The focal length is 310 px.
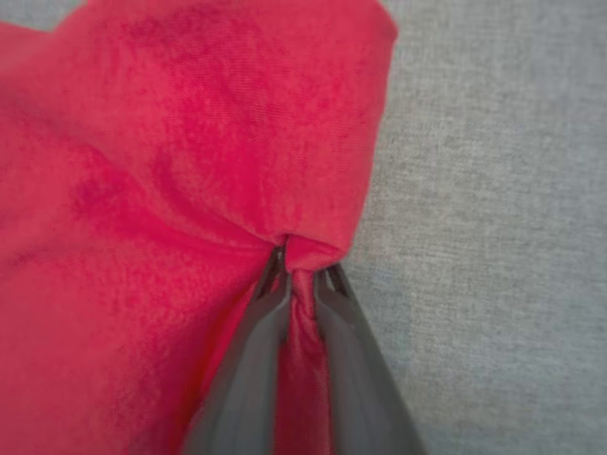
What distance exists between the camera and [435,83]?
0.102 metres

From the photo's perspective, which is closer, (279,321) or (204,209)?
(279,321)

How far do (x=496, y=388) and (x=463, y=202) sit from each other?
0.192 ft

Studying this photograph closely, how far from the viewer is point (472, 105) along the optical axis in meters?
0.101

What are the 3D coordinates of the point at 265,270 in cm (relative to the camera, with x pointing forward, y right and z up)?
(9.2, -1.2, -1.3)

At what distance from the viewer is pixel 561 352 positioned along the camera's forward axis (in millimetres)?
97

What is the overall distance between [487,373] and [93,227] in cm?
14.0

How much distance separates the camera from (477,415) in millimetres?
98

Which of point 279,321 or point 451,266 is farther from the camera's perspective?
point 451,266

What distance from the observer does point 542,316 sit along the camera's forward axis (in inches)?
3.84

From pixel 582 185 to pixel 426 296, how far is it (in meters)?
0.060

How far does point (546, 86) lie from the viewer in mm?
101

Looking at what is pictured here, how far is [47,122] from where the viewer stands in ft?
0.336

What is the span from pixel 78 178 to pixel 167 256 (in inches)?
1.77

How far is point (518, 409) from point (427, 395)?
0.092 feet

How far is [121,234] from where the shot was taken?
0.350 feet

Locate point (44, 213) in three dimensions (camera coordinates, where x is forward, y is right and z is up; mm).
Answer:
(108, -95, 5)

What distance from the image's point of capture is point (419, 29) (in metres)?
0.104

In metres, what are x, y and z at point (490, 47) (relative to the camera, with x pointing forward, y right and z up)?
(0.103, 0.062, 0.060)

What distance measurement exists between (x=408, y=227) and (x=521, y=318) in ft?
0.145
